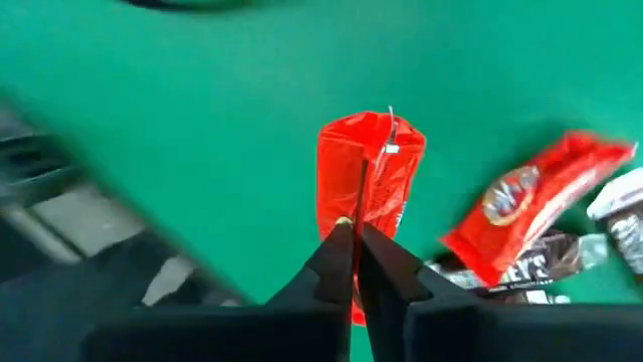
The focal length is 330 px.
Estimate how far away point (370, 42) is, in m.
0.166
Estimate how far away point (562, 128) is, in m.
0.153
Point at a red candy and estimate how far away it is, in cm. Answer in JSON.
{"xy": [369, 181], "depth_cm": 10.5}
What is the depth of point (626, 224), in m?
0.153
